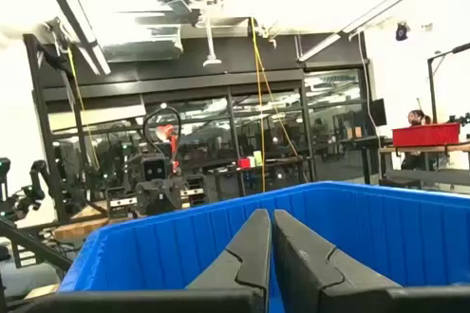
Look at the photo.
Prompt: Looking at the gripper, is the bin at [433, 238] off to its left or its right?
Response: right

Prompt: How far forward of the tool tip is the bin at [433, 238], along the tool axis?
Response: 0.259 m

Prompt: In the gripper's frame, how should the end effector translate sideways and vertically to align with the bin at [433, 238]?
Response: right 0.239 m, down 0.176 m

